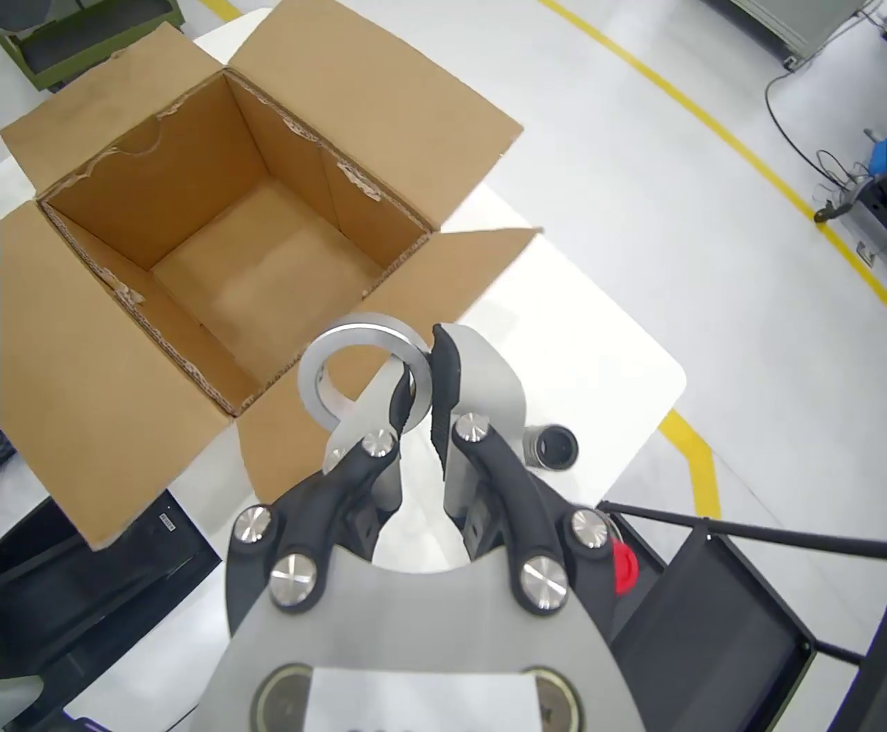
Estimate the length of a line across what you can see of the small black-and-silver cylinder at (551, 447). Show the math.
Real size ≈ 4.7 cm
Edges: (551, 425), (551, 470)
Apparent size = 470 − 425 = 45 px
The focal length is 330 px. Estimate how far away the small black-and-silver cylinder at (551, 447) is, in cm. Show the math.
Distance = focal length × real size ÷ apparent size = 330 × 4.7 ÷ 45 = 34.5 cm
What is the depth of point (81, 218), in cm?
31.8
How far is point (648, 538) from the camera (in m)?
0.981
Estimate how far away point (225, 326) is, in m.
0.413
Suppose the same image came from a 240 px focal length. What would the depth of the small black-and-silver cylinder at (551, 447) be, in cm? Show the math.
Distance = focal length × real size ÷ apparent size = 240 × 4.7 ÷ 45 = 25.1 cm
